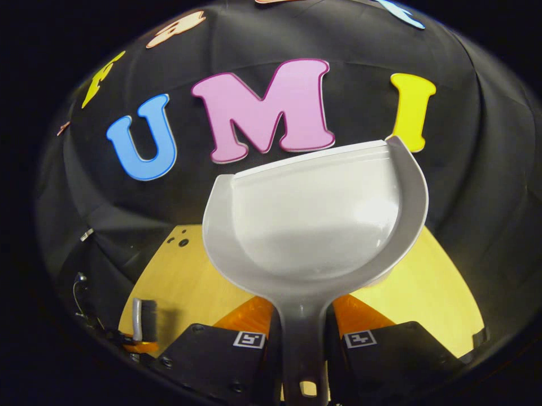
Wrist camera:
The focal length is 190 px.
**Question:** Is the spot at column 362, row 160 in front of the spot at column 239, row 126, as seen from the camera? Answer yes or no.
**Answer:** Yes

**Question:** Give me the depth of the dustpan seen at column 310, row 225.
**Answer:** 0.170 m

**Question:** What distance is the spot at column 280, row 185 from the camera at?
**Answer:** 0.199 m

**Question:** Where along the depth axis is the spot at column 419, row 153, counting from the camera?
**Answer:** 0.359 m

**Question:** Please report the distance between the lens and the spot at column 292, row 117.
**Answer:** 0.356 m

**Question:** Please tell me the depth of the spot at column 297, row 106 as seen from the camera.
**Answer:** 0.339 m

